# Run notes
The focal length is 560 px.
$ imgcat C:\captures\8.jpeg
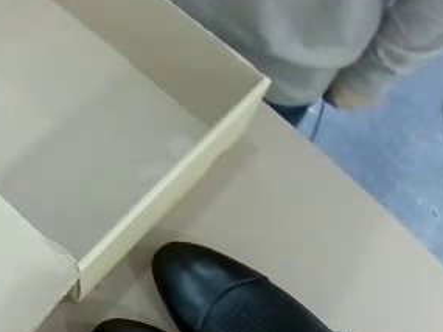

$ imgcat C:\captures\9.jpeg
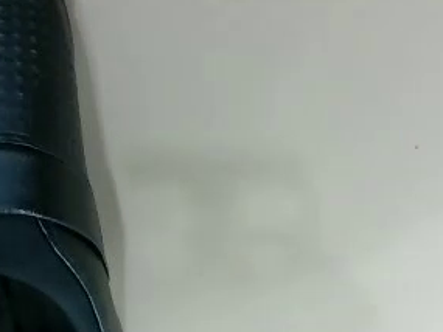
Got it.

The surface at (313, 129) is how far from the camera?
Approximately 10.5 in.
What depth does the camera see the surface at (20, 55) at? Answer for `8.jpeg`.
Approximately 20.9 in.
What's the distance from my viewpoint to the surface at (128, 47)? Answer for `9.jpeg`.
Approximately 9.7 in.
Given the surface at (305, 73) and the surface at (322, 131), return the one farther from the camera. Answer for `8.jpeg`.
The surface at (322, 131).
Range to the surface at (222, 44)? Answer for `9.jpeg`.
Approximately 9.9 in.
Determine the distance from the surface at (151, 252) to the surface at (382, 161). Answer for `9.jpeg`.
Approximately 4.8 in.
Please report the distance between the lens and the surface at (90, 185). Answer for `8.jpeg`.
Approximately 19.5 in.
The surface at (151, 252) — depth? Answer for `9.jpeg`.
Approximately 10.5 in.
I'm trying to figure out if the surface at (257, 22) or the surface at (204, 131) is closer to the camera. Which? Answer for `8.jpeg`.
The surface at (204, 131).
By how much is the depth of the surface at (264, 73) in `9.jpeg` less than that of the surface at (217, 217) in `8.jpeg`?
10.0 in.
